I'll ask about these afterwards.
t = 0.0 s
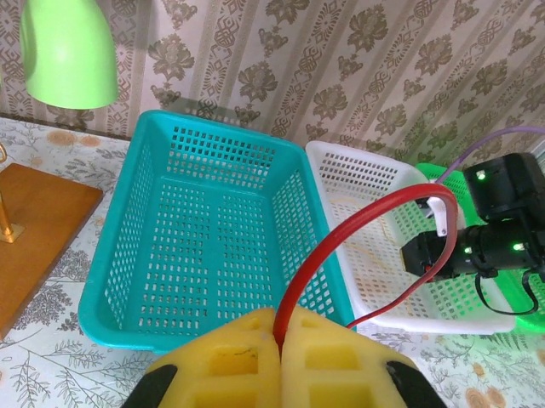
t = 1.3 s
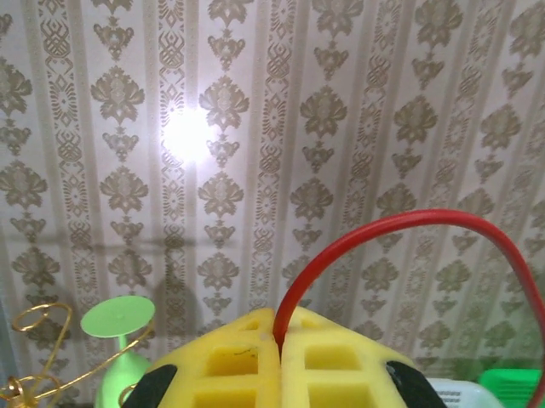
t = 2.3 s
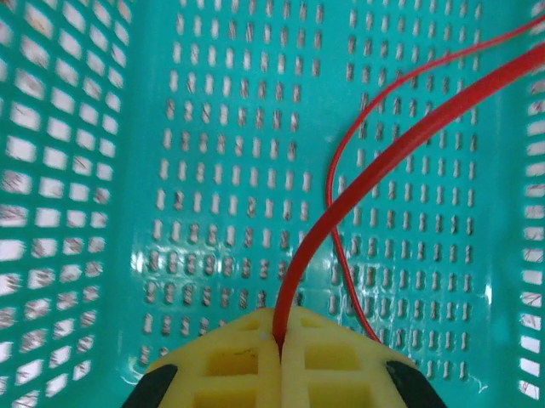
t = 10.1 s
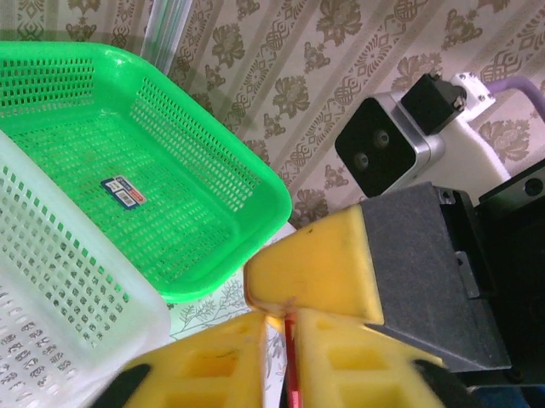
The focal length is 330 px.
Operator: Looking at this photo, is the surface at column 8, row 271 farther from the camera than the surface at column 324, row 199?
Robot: No
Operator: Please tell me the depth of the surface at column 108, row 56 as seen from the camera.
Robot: Close to 47.9 centimetres.
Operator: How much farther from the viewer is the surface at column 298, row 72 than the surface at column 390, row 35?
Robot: Around 7.8 centimetres deeper.
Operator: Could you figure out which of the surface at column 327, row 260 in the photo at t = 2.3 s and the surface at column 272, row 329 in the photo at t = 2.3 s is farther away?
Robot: The surface at column 327, row 260 in the photo at t = 2.3 s, it's more distant.
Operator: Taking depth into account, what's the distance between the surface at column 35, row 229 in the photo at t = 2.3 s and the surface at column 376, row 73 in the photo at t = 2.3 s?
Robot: Straight line: 16.9 centimetres.
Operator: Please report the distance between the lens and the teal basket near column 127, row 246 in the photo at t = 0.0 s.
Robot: The camera is 37.1 centimetres from the teal basket near column 127, row 246 in the photo at t = 0.0 s.
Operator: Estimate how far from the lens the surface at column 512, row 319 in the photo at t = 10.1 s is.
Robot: About 10.0 centimetres.
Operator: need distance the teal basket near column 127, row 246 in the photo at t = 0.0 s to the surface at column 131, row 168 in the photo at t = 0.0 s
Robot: The distance is about 9.2 centimetres.
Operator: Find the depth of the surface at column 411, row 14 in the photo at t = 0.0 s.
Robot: Roughly 51.8 centimetres from the viewpoint.
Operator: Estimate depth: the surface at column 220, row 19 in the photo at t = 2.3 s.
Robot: Its depth is about 17.0 centimetres.
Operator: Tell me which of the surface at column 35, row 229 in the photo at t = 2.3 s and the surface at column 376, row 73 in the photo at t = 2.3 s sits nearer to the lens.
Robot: The closer one is the surface at column 35, row 229 in the photo at t = 2.3 s.
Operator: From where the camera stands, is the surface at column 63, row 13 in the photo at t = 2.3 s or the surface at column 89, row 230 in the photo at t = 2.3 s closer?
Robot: The surface at column 63, row 13 in the photo at t = 2.3 s, it seems.
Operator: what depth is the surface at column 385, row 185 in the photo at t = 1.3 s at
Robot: I'd estimate 52.6 centimetres.
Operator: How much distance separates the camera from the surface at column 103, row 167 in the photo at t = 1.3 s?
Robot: It's about 47.3 centimetres away.
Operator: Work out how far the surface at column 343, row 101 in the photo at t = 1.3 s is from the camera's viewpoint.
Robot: Roughly 47.3 centimetres from the viewpoint.
